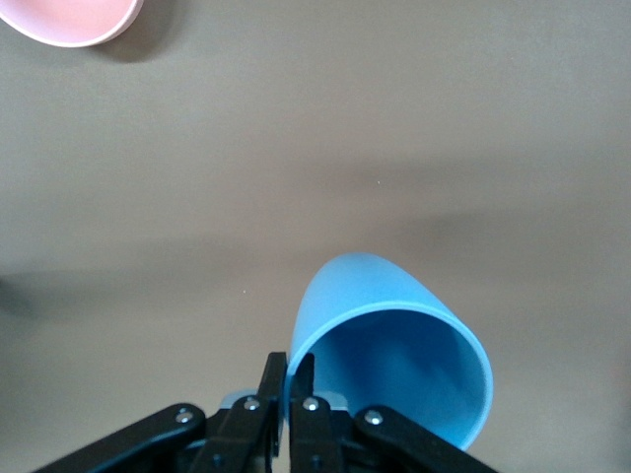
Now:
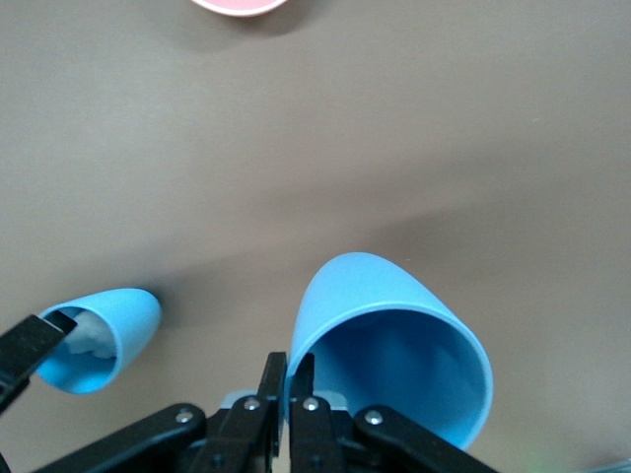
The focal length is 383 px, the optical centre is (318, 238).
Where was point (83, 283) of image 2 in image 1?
out of view
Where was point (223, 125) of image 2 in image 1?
[65, 140]
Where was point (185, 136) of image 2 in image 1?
[27, 143]
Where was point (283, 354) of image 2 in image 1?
on the gripper
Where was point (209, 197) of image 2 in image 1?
[50, 204]
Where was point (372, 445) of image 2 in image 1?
on the gripper
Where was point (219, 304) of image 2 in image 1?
[57, 303]
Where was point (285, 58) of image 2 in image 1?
[130, 86]
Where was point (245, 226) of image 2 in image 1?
[85, 236]
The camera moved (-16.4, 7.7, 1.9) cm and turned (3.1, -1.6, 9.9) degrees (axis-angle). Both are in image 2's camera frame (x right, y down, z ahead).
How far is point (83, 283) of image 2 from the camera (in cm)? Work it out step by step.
Match in image 1: out of view, so can't triangulate
Depth ~ 40.7 cm
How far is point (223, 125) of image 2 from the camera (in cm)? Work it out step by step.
Match in image 1: (65, 140)
Lens distortion: small
Corrected for the turn = (65, 140) rotated by (-3.1, 1.6, -9.9) degrees = (71, 206)
Parallax in x = 71 - 223 = -152 px
Pixels from centre = 71 - 318 = -247 px
Depth = (focal length * move right - pixels from centre * move ahead) / parallax = (383 * (-16.4) - (-247) * 1.9) / (-152) = (-6281.2 - (-469.3)) / (-152) = -5811.9 / (-152) = 38.2 cm
